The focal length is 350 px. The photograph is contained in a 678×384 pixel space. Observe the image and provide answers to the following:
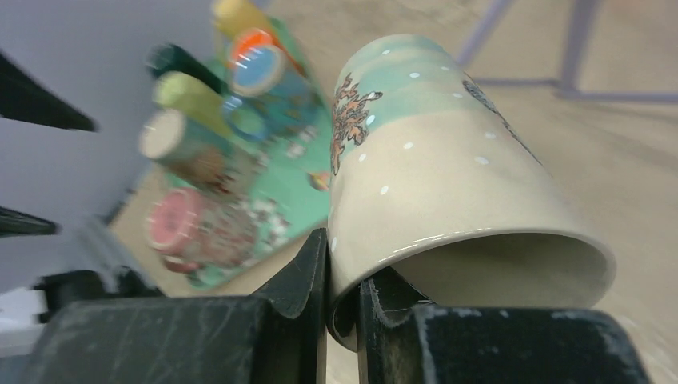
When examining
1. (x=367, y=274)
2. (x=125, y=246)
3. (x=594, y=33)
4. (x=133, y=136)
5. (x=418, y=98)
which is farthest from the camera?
(x=133, y=136)

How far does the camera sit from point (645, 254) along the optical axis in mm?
315

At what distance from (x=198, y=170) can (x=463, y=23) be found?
1.381 feet

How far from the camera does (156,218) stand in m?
0.422

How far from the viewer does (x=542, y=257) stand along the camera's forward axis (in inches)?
5.27

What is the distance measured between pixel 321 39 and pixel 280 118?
0.631 feet

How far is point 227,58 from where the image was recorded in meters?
0.675

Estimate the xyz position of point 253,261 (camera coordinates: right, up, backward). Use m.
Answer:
(-0.127, -0.089, -0.479)

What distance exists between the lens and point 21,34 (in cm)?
50.5

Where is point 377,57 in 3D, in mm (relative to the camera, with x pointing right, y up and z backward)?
(15, 64, -158)

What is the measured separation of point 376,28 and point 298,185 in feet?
0.923

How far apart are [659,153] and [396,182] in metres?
0.381

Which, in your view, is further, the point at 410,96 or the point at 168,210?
the point at 168,210

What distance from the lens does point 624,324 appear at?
0.999 feet

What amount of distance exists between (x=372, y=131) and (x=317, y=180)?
1.209ft

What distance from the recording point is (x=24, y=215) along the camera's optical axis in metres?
0.227

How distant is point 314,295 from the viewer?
0.264ft

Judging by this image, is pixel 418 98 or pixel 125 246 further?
pixel 125 246

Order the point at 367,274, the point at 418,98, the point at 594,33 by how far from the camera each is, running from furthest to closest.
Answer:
the point at 594,33 > the point at 418,98 > the point at 367,274

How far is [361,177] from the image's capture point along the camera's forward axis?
0.113m

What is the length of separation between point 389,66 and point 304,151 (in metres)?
0.377

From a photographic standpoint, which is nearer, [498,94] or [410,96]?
[410,96]

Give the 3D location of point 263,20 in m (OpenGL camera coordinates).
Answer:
(-0.138, 0.296, -0.580)
